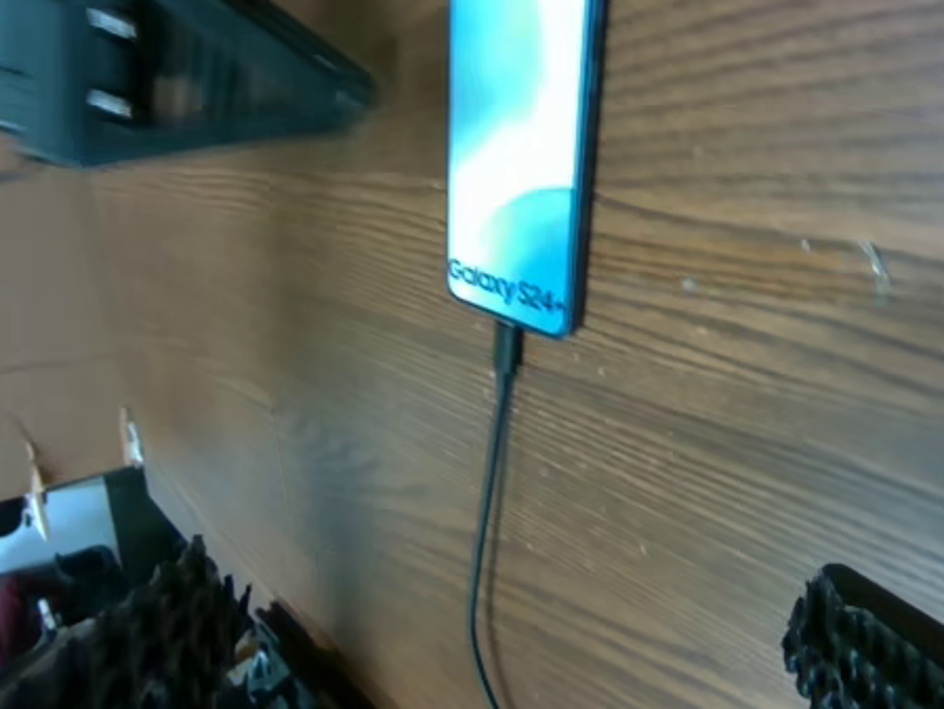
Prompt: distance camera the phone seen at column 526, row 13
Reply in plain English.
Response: The z-distance from the camera to the phone seen at column 526, row 13 is 23.7 cm.

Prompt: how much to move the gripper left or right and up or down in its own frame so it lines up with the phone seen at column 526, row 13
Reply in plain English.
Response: The alignment correction needed for the phone seen at column 526, row 13 in the tool frame is 0.3 cm to the left and 7.8 cm up.

